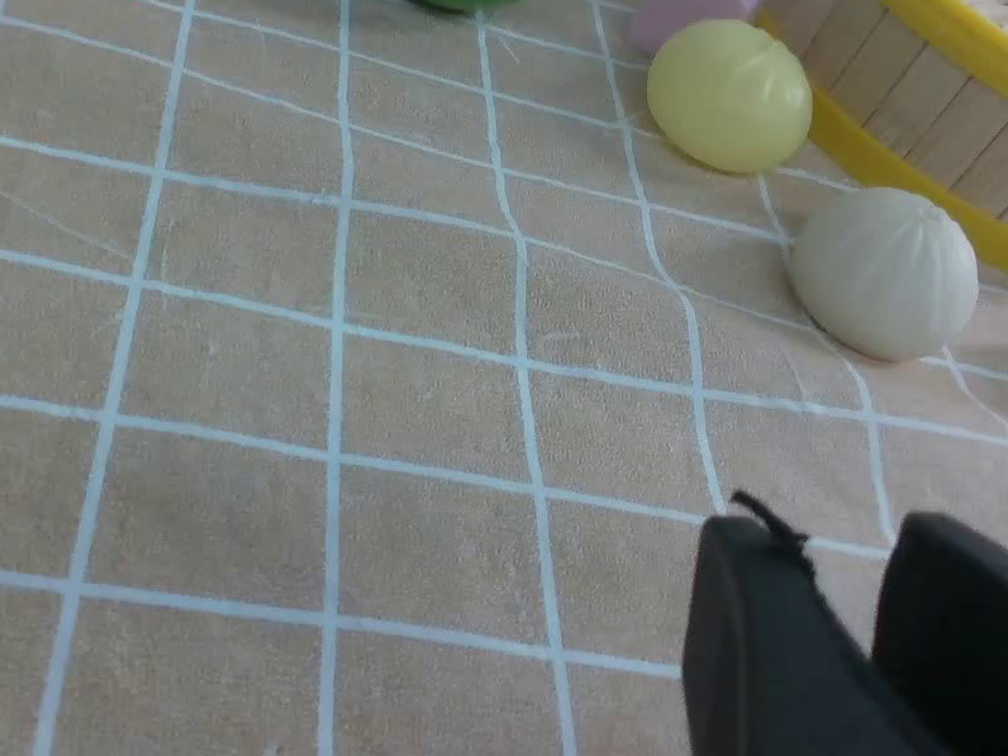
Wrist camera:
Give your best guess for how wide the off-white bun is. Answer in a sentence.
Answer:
The real width of the off-white bun is roughly 5.4 cm.
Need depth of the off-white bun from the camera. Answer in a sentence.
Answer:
The range from the camera to the off-white bun is 32.6 cm.
